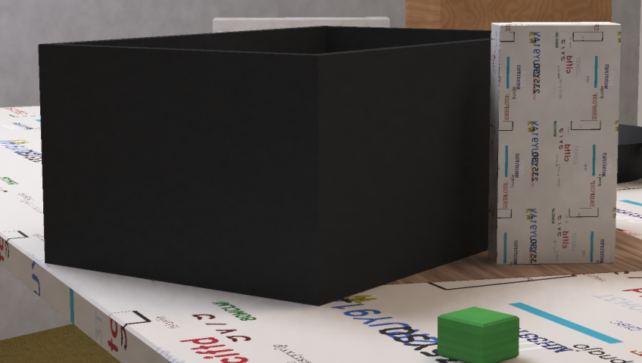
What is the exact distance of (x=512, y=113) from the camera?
1.125m

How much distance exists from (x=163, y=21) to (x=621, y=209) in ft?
9.665

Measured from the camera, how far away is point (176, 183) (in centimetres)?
106.8

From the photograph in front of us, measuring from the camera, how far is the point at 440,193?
113.2cm

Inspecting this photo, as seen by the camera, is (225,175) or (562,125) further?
(562,125)

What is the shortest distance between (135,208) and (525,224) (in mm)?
297

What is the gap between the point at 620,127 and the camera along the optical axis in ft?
5.612

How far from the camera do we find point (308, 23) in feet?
11.542

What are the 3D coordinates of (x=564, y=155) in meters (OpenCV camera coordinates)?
(0.186, -0.020, 1.132)

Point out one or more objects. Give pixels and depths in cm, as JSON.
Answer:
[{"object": "box", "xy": [553, 142], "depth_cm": 113.0}]

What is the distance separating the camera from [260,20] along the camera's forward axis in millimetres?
3511

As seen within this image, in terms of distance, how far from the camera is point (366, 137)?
1.039m

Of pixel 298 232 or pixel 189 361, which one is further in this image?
pixel 298 232

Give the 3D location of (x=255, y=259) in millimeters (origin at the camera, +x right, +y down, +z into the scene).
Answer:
(-46, 54, 1034)

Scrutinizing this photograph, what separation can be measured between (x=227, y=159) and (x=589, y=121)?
0.939 ft

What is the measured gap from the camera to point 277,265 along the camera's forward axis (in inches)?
40.32

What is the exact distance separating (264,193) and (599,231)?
0.282 meters

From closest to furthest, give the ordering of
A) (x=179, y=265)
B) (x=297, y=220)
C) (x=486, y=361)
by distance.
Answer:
(x=486, y=361) → (x=297, y=220) → (x=179, y=265)
